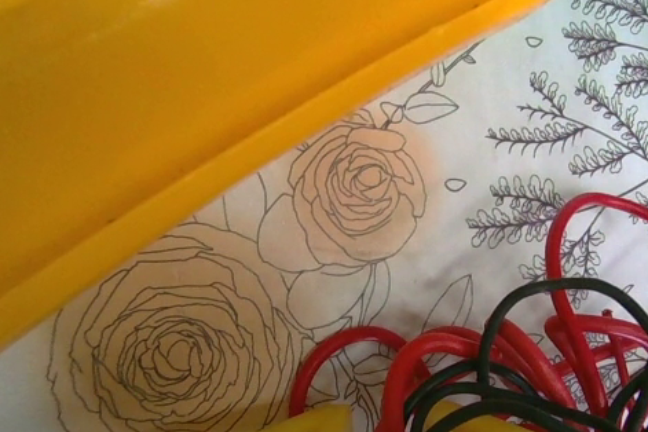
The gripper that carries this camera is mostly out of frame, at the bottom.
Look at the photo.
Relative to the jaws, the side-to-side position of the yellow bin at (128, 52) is 2.3 cm to the left.
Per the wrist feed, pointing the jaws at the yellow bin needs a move up.
